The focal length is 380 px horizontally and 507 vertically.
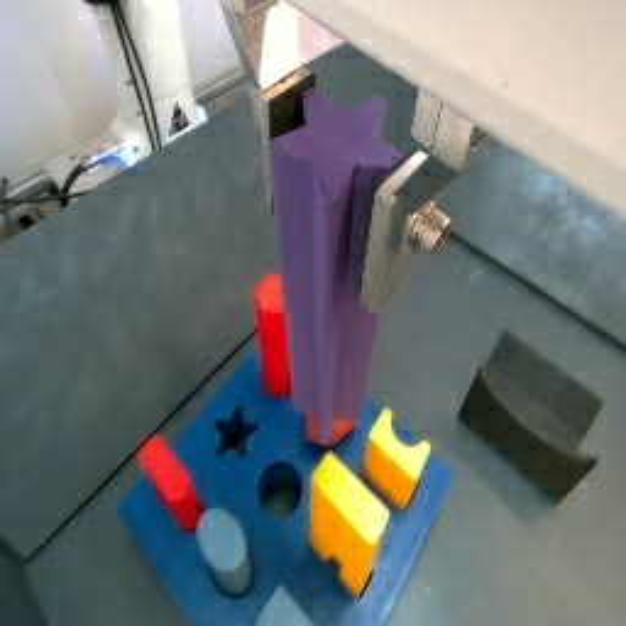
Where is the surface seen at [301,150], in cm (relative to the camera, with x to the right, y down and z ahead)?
(-0.1, -3.8, 11.8)

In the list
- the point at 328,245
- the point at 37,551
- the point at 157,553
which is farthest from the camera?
the point at 37,551

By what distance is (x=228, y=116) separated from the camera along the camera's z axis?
1.656 ft

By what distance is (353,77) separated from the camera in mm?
624

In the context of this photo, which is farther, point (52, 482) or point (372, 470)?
point (52, 482)

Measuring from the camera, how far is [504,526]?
39.6cm

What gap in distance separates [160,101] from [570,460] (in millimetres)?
616

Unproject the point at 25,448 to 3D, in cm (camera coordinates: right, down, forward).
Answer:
(-27.5, 9.8, 37.2)

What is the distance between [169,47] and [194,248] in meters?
0.235

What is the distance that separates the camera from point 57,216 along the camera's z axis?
0.392m

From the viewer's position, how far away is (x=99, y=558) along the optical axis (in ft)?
1.236

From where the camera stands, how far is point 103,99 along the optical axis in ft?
2.606

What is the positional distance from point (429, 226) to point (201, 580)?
1.023ft

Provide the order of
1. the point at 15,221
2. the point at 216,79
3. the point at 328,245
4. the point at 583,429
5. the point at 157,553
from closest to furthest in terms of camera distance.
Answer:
the point at 328,245
the point at 157,553
the point at 583,429
the point at 15,221
the point at 216,79

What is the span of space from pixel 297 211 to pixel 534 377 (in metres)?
0.451

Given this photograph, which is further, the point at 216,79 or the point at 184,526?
the point at 216,79

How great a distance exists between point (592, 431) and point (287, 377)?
370 mm

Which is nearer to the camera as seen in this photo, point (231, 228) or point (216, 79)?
point (231, 228)

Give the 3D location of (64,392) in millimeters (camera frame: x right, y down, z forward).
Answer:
(-249, 59, 392)

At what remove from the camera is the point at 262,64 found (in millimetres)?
119

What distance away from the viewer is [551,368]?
457 millimetres

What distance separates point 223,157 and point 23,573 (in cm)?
40.1

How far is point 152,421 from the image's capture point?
440mm
